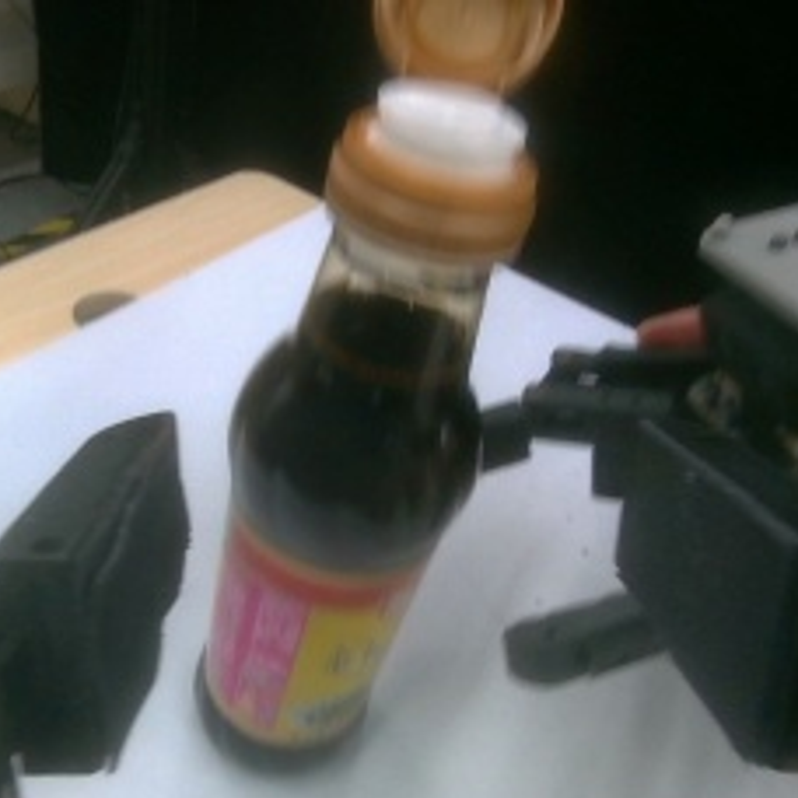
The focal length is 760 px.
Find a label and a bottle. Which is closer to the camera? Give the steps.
Label: pixel (306, 624), depth ≈ 20.7 cm
Bottle: pixel (358, 407), depth ≈ 16.8 cm
Depths: 16.8 < 20.7
Closer to the camera: bottle
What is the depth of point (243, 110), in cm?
132.5
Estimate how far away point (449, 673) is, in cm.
32.7
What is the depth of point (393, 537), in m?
0.183
